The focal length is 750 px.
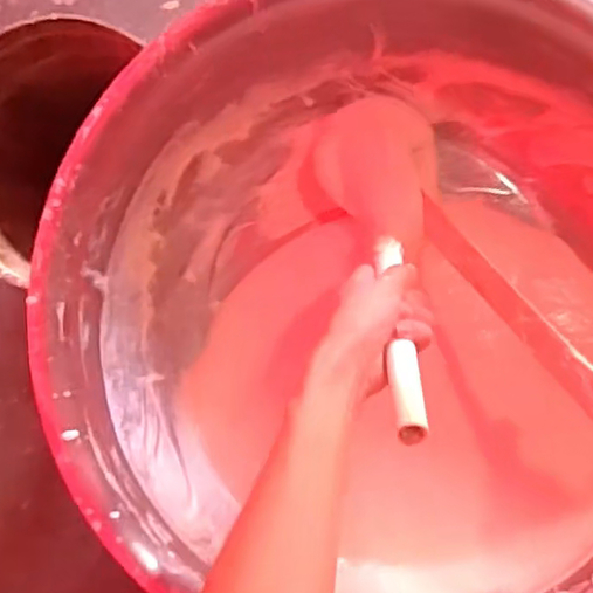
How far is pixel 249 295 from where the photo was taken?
2.202 ft

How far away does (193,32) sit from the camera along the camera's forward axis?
1.781 feet

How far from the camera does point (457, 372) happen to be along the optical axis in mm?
655

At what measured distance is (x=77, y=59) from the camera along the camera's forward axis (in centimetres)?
97.7

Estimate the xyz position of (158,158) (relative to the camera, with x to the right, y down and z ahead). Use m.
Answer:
(-0.111, -0.112, 0.623)

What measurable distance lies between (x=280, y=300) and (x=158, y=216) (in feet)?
0.413

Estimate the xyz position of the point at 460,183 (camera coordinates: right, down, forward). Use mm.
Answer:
(150, -104, 682)

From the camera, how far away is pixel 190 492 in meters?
0.641

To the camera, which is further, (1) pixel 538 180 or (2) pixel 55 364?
(1) pixel 538 180

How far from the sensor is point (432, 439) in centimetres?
65.3

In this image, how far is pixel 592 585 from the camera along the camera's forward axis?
1.739 ft

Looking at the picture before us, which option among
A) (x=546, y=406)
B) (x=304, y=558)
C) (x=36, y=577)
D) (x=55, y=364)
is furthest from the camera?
(x=36, y=577)

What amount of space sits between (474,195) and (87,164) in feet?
1.112

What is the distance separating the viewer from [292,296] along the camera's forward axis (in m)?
0.660

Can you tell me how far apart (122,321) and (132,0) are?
33.76 inches

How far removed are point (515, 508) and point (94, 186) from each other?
1.403 feet

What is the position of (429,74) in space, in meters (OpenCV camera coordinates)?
(0.114, -0.190, 0.639)

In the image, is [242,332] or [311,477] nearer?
[311,477]

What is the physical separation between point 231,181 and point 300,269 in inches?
4.07

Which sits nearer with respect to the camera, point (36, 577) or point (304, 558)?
point (304, 558)

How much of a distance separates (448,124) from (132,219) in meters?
0.285

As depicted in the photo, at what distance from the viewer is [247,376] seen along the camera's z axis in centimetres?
65.7

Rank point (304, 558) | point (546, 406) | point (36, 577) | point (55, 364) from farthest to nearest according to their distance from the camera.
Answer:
point (36, 577), point (546, 406), point (55, 364), point (304, 558)
